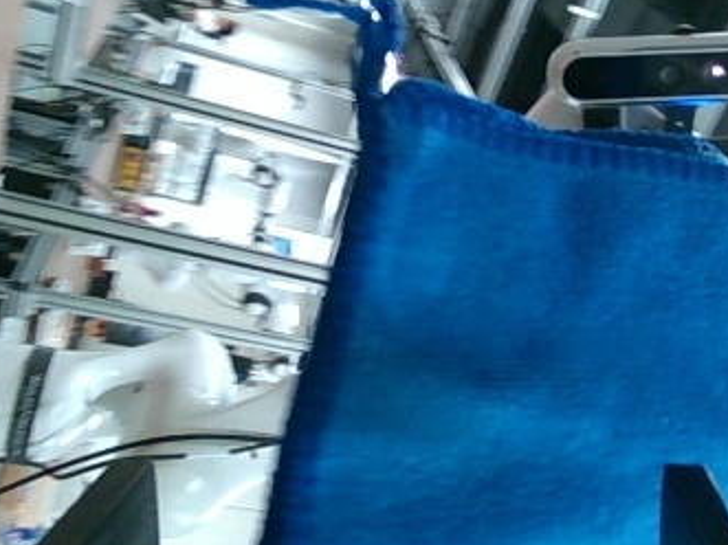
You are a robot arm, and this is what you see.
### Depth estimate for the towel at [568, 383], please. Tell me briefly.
Around 15.8 centimetres.

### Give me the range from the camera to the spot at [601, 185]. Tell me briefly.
That's 15.4 centimetres.

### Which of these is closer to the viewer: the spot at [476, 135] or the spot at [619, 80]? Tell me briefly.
The spot at [476, 135], I think.

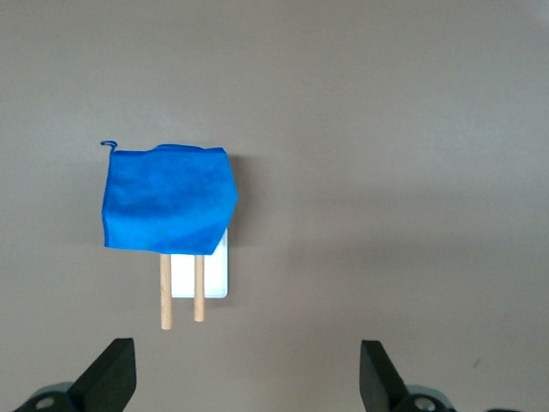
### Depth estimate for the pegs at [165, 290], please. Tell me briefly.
Around 51.5 centimetres.

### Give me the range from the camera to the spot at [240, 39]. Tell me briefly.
That's 61.2 centimetres.

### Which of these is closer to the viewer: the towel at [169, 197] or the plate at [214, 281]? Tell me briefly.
The towel, I think.

